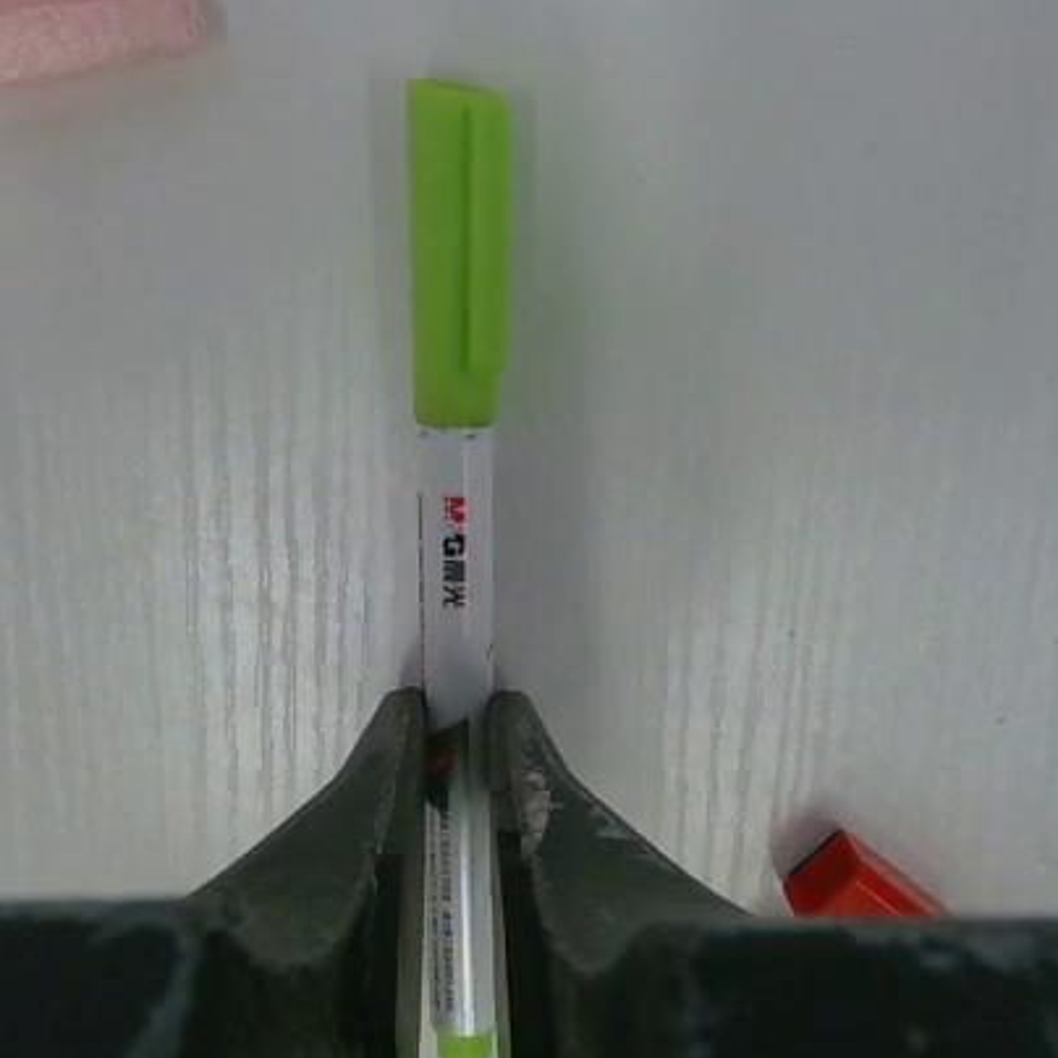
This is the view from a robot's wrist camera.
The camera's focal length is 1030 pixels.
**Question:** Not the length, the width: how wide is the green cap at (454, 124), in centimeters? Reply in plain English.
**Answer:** To fit around the green cap at (454, 124), the fingers should spread 1.2 cm.

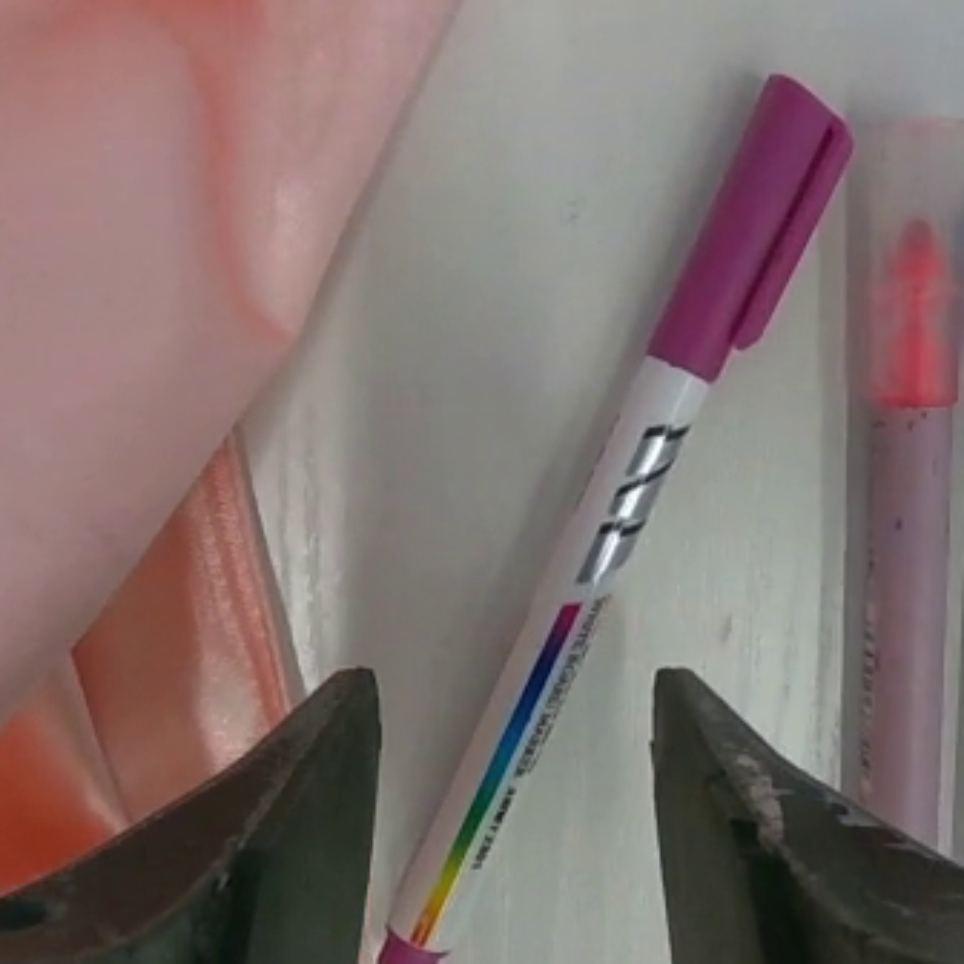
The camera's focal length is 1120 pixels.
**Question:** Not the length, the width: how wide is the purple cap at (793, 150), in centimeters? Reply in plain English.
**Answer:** To fit around the purple cap at (793, 150), the fingers should spread 1.4 cm.

